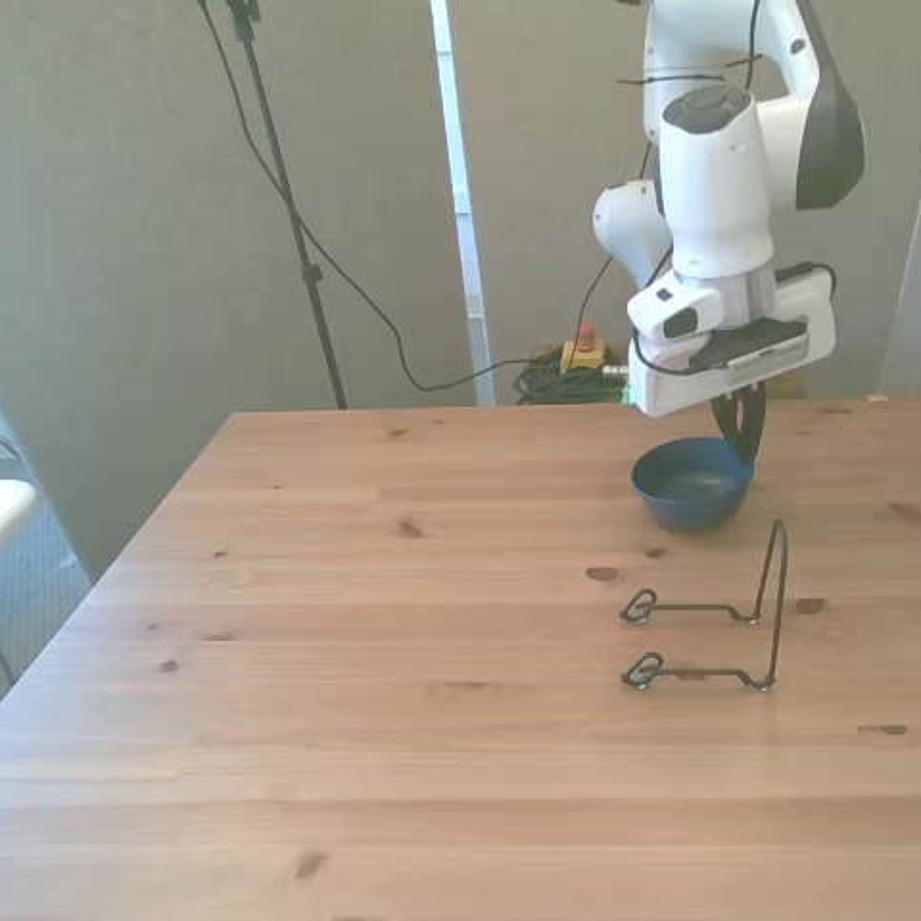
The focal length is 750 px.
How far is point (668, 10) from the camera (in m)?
0.748
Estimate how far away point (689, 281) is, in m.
0.633
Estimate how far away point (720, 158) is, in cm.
56.4
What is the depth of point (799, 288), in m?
0.678
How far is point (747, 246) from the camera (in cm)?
60.8
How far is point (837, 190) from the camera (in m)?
0.644
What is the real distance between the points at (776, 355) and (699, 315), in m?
0.107
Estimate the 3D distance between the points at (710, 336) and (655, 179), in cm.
14.4
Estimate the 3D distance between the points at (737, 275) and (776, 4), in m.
0.281
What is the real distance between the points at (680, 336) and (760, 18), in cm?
32.7
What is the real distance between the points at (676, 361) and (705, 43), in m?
0.349
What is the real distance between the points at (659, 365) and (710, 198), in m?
0.148
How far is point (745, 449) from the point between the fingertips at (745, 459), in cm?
2.3
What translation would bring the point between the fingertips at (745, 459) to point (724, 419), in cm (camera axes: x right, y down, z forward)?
-3.1, -3.9, -4.3
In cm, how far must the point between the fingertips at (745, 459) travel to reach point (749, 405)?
7.1
